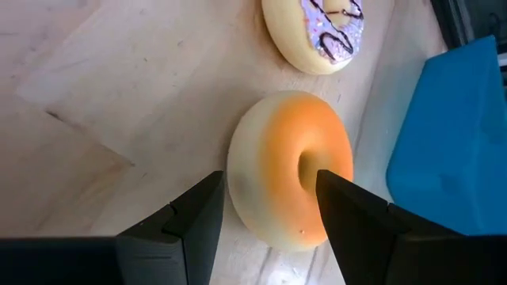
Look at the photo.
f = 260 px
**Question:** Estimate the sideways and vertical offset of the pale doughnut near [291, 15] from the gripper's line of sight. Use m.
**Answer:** Right 0.010 m, then up 0.070 m.

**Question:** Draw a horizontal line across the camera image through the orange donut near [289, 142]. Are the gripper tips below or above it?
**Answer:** Below.

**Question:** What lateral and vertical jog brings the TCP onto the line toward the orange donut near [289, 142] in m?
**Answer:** Right 0.007 m, then up 0.013 m.

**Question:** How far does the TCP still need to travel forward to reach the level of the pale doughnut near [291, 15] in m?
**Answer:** About 0.054 m.

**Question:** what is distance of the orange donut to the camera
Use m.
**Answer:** About 0.119 m.

